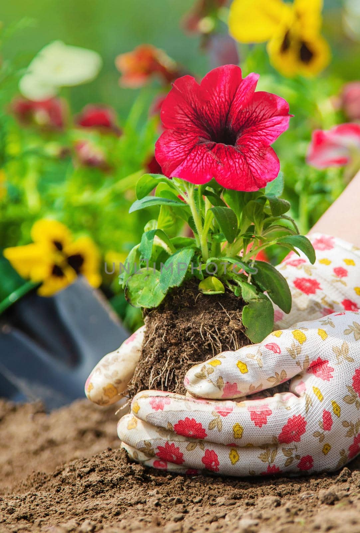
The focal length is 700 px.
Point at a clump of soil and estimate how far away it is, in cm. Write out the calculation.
Position in the image: (187, 335)
Edge pixels: (128, 388), (234, 294)
Apparent size = sqrt((234 - 128)**2 + (388 - 294)**2) = 142 px
Actual size ~ 6.6 cm
Distance from the camera = focal length * actual size / apparent size = 700 * 6.6 / 142 = 32.5 cm
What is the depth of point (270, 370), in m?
0.307
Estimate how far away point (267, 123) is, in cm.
31.2
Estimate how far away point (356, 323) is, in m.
0.323
